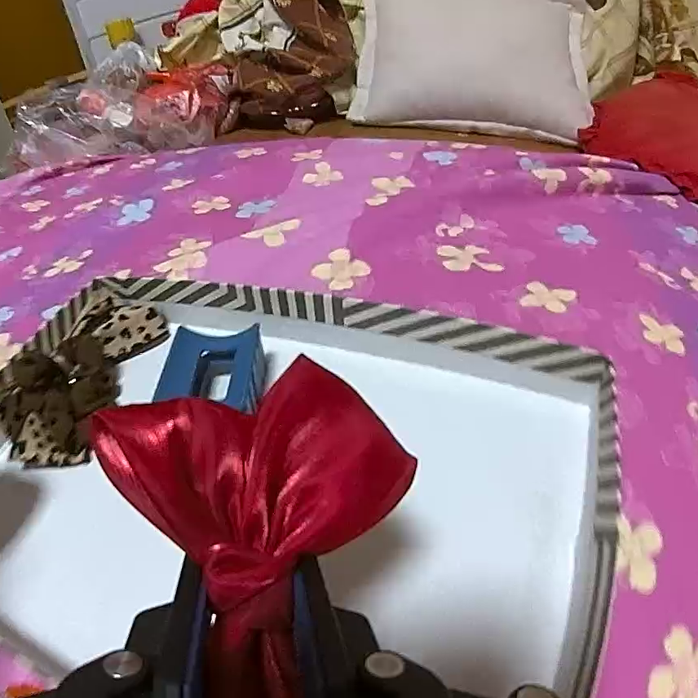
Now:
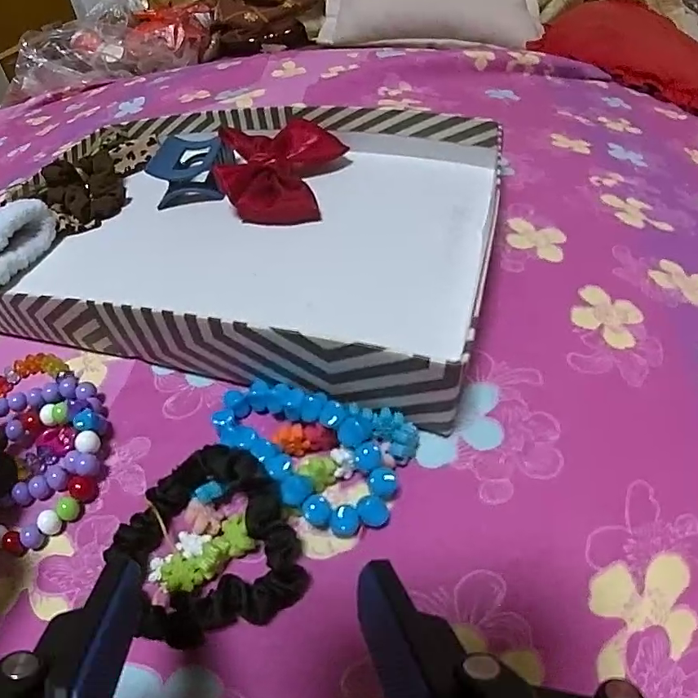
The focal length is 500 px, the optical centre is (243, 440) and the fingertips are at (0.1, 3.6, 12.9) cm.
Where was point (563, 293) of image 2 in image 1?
[648, 652]
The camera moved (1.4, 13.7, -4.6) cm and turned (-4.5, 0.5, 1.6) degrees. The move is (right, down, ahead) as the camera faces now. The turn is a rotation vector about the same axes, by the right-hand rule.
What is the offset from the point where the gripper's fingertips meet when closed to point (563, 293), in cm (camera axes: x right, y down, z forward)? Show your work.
Same point in image 1: (648, 652)
Lens distortion: too large to triangulate
Depth by eye ≈ 19.2 cm
Right of the camera ≈ 15.0 cm
Down from the camera ≈ -6.9 cm
Offset = (right, down, depth) − fingertips = (15.0, -6.9, 19.2) − (0.1, 3.6, 12.9) = (14.9, -10.5, 6.3) cm
Would closing now pinch that exact spot? no
